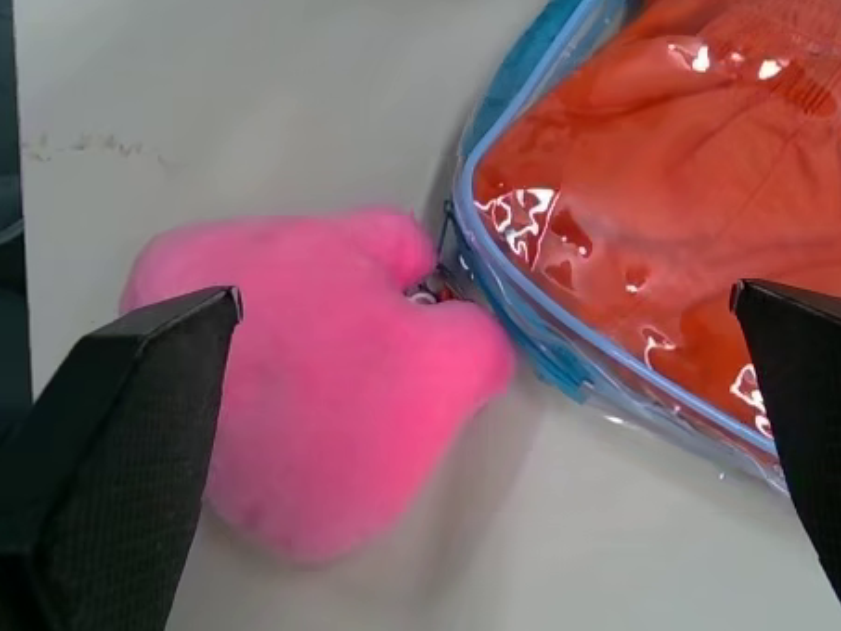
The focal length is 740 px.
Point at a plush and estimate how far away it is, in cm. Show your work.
Position in the image: (355, 383)
Opposite edges: (268, 218), (400, 514)
Size in pixels = sqrt((400 - 268)^2 + (514 - 218)^2) = 324 px
Physical size ≈ 8.1 cm
Distance = focal length * physical size / size in pixels = 740 * 8.1 / 324 = 18.5 cm
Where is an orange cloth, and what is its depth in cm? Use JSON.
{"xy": [780, 125], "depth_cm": 24.3}
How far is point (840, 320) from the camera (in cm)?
7.8
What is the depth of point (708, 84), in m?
0.25
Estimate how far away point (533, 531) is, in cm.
21.3
